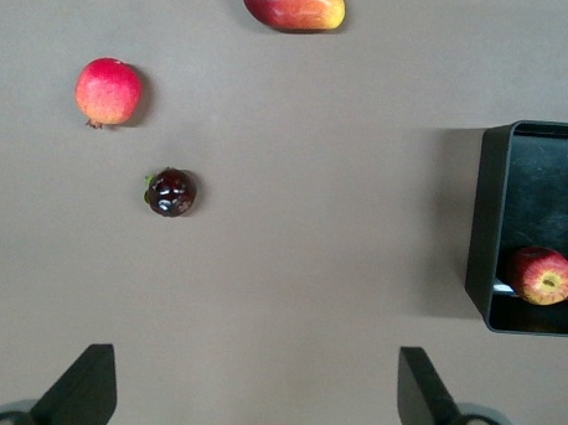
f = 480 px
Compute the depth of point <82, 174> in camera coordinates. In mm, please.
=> Roughly 637 mm.
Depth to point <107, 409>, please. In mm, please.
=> Roughly 150 mm.
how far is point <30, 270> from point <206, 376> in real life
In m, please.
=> Roughly 0.284 m.
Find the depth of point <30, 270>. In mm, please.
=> Roughly 665 mm.
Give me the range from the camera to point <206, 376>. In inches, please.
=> Roughly 27.0 in.
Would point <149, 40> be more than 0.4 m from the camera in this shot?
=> Yep.
